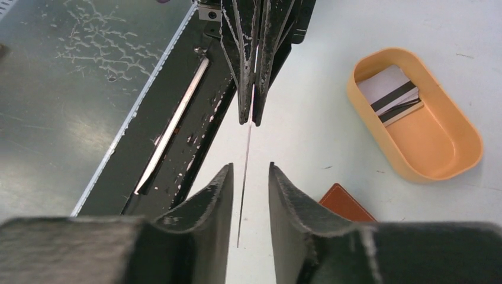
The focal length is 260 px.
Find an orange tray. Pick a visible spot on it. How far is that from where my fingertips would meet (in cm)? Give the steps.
Where the fingertips would meet: at (250, 171), depth ≈ 14.9 cm
Orange tray: at (429, 143), depth ≈ 35.4 cm
Ahead = object depth - fingertip depth = 35.4 - 14.9 = 20.5 cm
Right of the fingertips ≈ 24.8 cm
Down from the fingertips ≈ -1.5 cm
Straight-line distance = √(ahead² + right² + down²) = √(20.5² + 24.8² + (-1.5)²) = 32.2 cm
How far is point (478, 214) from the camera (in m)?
0.325
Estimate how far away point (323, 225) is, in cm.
7.0
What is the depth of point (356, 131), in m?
0.370
